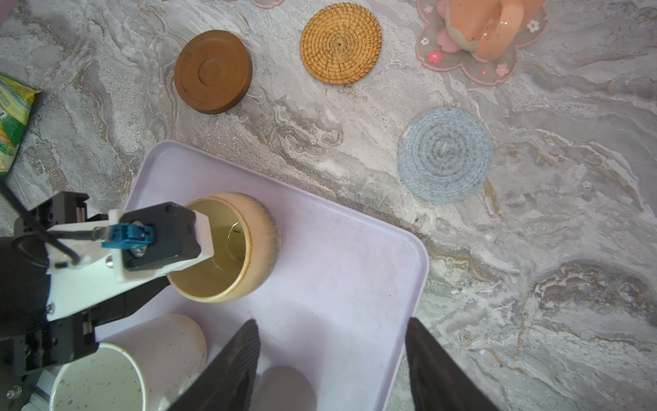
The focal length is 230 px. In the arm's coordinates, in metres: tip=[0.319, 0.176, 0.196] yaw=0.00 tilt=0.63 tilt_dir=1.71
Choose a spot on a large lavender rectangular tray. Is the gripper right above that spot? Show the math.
Large lavender rectangular tray: at (337, 271)
Spot straight below the gripper: (345, 274)
Error right in the image: about -0.008 m
Error up in the image: about 0.003 m
Image right, in the arm's axes = (cos(yaw), sin(yaw)) = (cos(0.00), sin(0.00)) = (1.000, 0.000)
Image up, in the arm's axes = (-sin(yaw), cos(yaw)) = (0.000, 1.000)
Move = error right * image right + error up * image up = -0.008 * (1.000, 0.000) + 0.003 * (0.000, 1.000) = (-0.008, 0.003) m
Goal = tip + move = (0.319, 0.176) + (-0.008, 0.003) = (0.311, 0.179) m
Distance to move = sqrt((-0.008)^2 + 0.003^2) = 0.009 m
Lined up (within 0.02 m)? 0.009 < 0.02, so yes
